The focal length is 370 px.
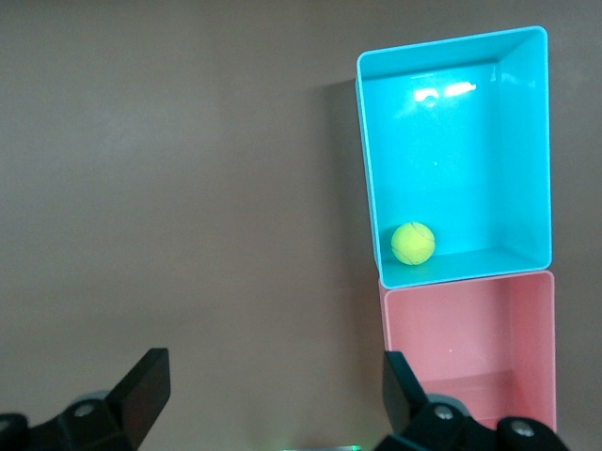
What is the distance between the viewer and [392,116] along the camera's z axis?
56.6 cm

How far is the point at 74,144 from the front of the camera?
585mm

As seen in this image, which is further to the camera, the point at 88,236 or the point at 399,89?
the point at 88,236

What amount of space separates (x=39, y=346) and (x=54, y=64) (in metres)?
0.49

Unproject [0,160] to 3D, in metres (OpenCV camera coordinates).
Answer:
(-0.498, -0.110, 0.593)

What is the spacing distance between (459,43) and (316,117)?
219mm

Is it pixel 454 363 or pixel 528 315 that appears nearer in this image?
pixel 528 315

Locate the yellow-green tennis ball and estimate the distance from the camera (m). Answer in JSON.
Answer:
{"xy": [413, 241], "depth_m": 0.549}

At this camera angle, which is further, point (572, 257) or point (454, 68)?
point (572, 257)

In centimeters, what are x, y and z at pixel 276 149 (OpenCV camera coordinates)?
(-4.3, -12.3, 58.0)

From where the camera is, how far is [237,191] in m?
0.59

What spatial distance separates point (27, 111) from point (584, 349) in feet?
3.33

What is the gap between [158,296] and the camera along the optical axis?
0.63 metres

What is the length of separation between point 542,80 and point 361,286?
387 millimetres

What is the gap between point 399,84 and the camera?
55.6 centimetres

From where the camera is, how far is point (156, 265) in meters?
0.62

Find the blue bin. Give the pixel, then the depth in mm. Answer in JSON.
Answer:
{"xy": [366, 149], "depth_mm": 496}

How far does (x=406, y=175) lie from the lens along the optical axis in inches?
23.01

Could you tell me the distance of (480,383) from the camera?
0.64m
